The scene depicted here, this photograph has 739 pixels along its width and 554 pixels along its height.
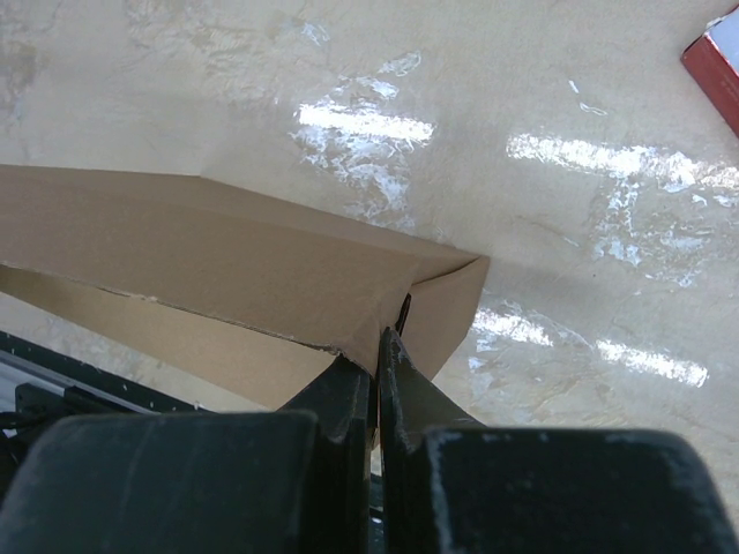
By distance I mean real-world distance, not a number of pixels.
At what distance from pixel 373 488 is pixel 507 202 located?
249mm

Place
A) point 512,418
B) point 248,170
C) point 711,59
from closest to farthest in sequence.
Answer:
1. point 711,59
2. point 512,418
3. point 248,170

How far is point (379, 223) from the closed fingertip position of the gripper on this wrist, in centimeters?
21.0

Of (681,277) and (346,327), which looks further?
(681,277)

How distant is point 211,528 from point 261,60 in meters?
0.391

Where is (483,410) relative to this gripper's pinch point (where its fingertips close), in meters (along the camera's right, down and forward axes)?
(0.081, 0.079, 0.197)

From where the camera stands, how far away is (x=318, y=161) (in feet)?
1.173

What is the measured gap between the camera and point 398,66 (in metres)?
0.324

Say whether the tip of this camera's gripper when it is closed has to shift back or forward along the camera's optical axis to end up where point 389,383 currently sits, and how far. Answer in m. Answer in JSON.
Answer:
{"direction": "back", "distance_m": 0.053}

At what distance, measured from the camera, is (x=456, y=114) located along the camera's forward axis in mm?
316

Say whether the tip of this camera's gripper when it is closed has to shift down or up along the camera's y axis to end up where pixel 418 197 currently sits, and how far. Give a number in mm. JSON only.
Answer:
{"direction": "up", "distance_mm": 81}

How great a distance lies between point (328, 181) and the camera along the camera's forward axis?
1.173ft

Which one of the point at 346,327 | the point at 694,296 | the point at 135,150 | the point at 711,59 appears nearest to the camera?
the point at 346,327

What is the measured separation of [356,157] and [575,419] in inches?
9.89

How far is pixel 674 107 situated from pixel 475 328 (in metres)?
0.188

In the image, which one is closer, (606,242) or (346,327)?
(346,327)

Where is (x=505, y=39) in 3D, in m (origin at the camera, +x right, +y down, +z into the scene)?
(0.083, -0.161, 0.297)

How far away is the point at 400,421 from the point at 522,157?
27.2 cm

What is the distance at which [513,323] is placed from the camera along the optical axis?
1.075 feet

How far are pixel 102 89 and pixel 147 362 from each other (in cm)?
26.6

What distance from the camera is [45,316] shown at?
0.501m

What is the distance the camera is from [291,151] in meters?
0.364

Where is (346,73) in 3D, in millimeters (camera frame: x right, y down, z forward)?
(-24, -157, 337)

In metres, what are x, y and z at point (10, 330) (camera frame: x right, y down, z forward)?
(-0.432, 0.055, 0.527)

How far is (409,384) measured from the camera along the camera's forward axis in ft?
0.315

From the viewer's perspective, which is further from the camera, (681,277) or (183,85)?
(183,85)

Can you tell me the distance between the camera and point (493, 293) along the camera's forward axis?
32.9 centimetres
